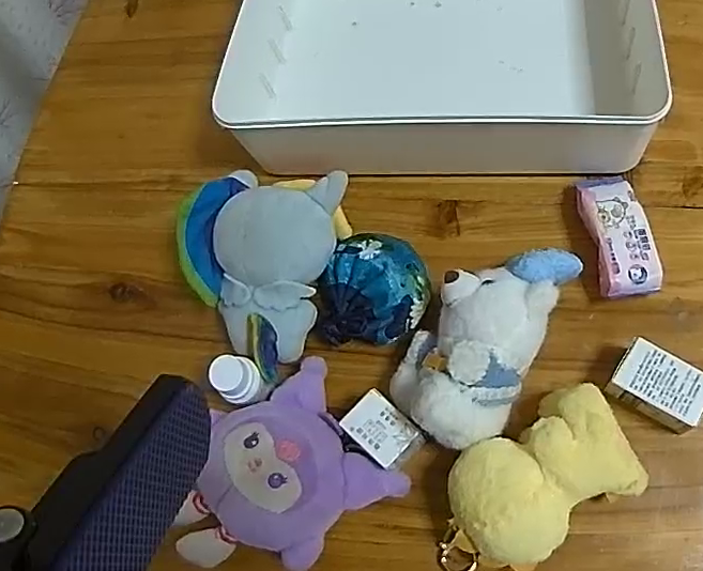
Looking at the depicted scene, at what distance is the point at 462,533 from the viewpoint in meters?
0.392

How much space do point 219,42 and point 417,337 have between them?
13.56 inches

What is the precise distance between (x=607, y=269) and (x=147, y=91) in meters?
0.429

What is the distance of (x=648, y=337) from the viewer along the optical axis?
0.408m

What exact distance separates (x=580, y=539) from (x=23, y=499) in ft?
1.364

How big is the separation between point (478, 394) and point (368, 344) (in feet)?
0.348

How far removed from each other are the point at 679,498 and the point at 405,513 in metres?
0.175

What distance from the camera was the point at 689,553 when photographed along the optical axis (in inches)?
14.03

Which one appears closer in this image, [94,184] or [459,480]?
[459,480]

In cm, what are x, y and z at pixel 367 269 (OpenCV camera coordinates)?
(1.0, -1.0, 42.7)

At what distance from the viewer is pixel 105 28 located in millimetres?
621

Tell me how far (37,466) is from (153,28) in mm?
417

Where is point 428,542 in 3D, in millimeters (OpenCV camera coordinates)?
(43, 165, 400)

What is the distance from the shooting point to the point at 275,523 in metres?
0.365

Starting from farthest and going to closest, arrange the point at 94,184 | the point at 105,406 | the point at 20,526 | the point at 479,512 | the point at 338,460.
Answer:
the point at 94,184 → the point at 105,406 → the point at 338,460 → the point at 479,512 → the point at 20,526

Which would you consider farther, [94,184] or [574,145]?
[94,184]

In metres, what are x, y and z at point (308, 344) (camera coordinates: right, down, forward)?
(-0.030, 0.041, 0.455)

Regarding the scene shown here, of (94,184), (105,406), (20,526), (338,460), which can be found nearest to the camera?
(20,526)

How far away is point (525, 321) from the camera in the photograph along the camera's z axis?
0.371 metres

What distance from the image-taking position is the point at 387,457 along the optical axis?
0.381 m

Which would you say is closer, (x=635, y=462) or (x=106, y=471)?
(x=106, y=471)

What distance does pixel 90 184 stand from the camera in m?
0.554

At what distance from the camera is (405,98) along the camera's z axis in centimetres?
50.8
